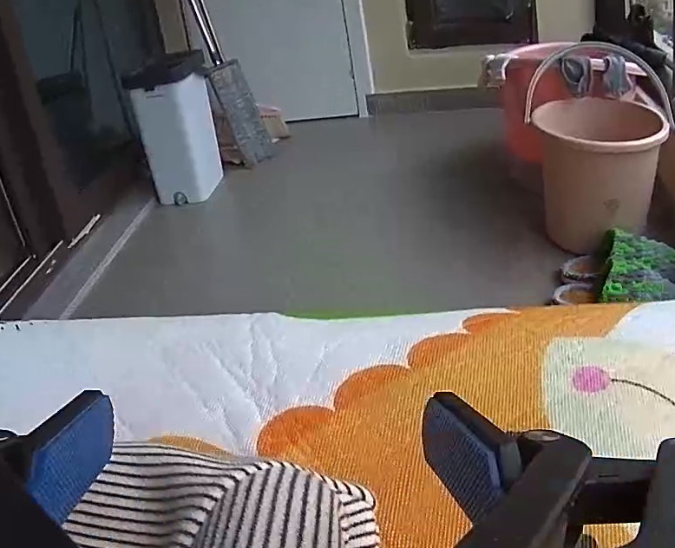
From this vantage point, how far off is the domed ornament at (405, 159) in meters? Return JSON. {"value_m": null}
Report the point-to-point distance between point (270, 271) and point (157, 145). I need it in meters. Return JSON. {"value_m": 0.53}
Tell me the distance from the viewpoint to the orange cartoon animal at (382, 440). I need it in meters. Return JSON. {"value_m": 0.26}
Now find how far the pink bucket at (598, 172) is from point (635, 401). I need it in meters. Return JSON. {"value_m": 1.00}
